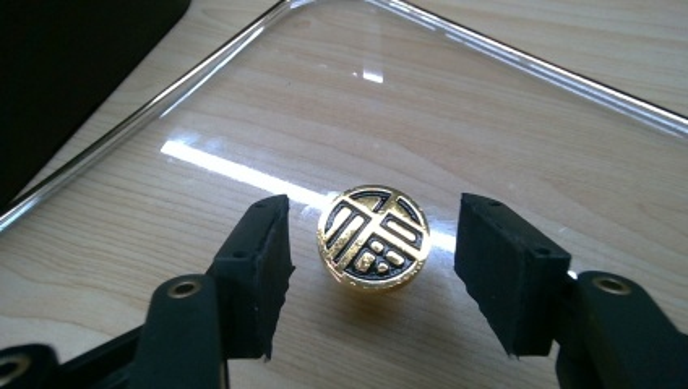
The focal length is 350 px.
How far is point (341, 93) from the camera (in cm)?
16.8
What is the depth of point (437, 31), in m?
0.186
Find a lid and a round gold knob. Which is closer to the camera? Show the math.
Lid: at (520, 62), depth ~ 17.2 cm
Round gold knob: at (374, 237), depth ~ 11.2 cm
Compare the depths: 11.2 < 17.2
Closer: round gold knob
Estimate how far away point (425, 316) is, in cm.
11.8
